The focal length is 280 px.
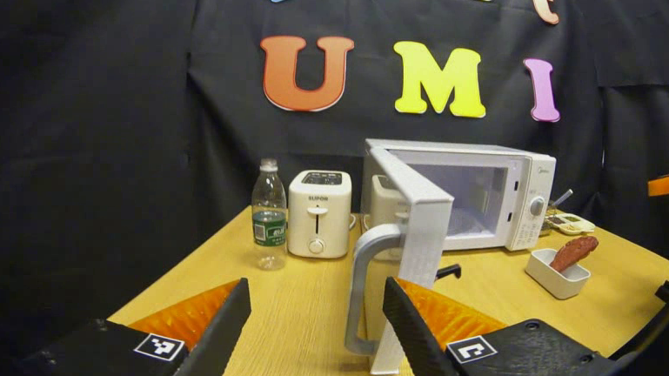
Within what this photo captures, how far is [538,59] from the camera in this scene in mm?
781

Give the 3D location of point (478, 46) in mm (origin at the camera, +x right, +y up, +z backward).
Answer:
(549, 578, -807)

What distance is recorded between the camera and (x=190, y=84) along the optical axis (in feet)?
2.513

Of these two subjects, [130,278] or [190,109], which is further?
[190,109]

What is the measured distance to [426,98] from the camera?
2.778 feet

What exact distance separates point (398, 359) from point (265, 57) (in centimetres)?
92.5

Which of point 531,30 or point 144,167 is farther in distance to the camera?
point 531,30

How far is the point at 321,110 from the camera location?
2.740 ft

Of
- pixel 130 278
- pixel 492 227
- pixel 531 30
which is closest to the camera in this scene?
pixel 492 227

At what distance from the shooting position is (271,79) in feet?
2.630

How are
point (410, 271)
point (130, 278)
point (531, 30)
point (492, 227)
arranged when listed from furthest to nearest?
point (531, 30), point (130, 278), point (492, 227), point (410, 271)

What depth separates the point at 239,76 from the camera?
786 mm

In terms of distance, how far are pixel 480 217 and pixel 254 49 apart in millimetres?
869

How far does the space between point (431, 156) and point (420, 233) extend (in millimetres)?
323

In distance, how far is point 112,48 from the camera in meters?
0.467

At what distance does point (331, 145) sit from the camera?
0.857 metres

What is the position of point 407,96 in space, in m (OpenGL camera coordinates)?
(0.242, 0.336, -0.841)

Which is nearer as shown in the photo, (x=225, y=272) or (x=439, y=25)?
(x=225, y=272)

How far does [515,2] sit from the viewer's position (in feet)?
2.402

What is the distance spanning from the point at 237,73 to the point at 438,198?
2.746 ft

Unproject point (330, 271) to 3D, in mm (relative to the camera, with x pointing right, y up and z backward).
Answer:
(-7, -170, -475)

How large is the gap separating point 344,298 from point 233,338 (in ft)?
1.048

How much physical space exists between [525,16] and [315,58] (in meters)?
0.935
